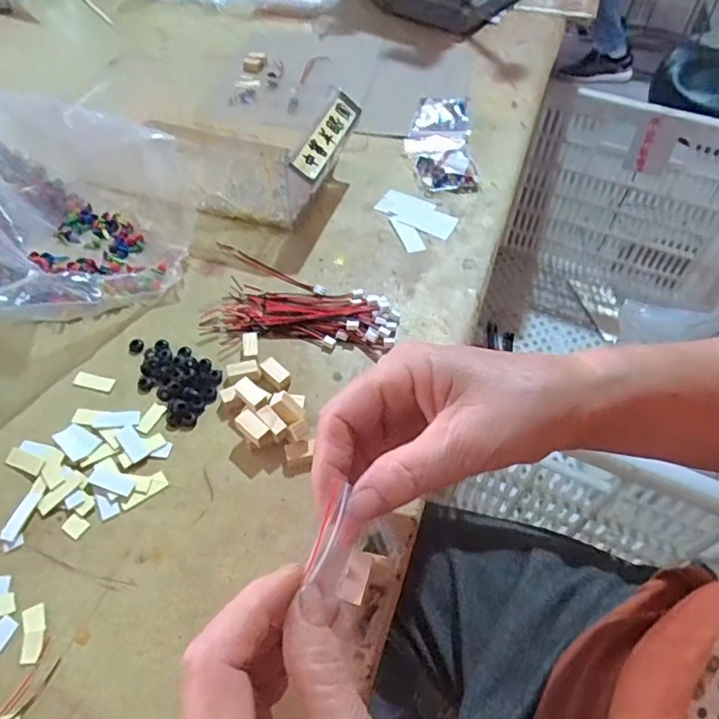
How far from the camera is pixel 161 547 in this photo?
304 mm

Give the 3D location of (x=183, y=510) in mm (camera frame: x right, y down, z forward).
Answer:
(-103, 88, 318)

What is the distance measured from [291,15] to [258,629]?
2.503 ft

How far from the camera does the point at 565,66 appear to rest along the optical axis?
7.263 ft

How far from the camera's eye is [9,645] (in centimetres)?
27.4

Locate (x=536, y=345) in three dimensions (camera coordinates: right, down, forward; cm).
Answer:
(30.1, -2.4, 92.3)

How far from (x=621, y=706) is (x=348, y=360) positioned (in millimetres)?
256

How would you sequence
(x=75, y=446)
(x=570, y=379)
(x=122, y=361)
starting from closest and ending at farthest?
(x=570, y=379) → (x=75, y=446) → (x=122, y=361)

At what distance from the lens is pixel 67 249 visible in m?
0.448

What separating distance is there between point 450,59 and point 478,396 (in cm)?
57.9

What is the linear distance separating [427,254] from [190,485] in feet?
0.852

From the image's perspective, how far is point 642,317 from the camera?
78.1 centimetres

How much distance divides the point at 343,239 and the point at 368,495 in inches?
11.39

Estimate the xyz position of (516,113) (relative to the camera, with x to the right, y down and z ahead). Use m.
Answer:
(0.169, -0.265, 0.585)

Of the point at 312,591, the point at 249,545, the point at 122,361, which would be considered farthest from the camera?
the point at 122,361

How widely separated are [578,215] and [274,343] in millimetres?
783

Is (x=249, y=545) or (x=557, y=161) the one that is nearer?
(x=249, y=545)

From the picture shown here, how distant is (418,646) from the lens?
0.499 meters

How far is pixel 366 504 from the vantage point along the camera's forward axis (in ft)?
0.723

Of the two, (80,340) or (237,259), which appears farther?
(237,259)

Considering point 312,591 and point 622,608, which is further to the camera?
point 622,608

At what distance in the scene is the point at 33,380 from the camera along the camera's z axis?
14.66 inches

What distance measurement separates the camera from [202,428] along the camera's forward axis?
1.153 feet
